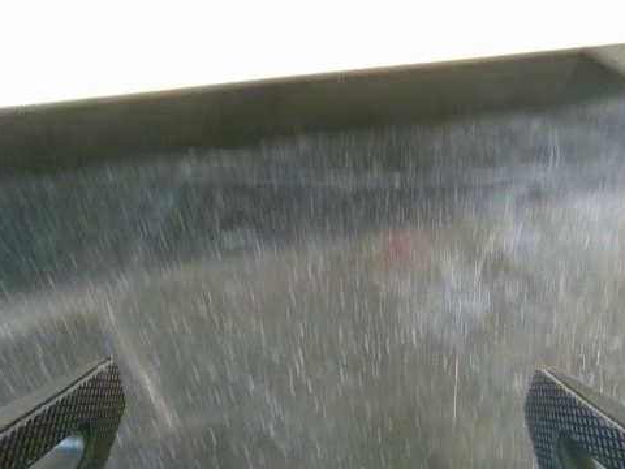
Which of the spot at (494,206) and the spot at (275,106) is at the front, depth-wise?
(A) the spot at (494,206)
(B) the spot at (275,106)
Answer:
(A)
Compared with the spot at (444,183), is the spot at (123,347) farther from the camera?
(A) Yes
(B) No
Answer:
(B)
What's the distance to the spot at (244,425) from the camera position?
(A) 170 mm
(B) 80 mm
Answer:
(A)
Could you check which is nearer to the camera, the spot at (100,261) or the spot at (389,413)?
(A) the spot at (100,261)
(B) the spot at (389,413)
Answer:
(B)
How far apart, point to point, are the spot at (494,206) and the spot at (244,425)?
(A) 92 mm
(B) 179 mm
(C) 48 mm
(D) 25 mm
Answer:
(B)
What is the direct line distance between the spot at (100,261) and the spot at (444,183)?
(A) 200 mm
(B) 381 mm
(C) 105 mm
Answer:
(A)
